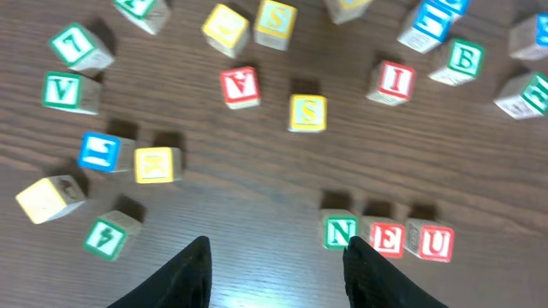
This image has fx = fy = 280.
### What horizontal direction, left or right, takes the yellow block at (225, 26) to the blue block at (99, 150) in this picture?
Left.

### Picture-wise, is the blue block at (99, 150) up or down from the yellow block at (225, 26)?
Down.

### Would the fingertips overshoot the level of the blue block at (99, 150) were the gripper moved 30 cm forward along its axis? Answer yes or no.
Yes.

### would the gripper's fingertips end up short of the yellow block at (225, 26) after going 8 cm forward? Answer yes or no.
Yes.

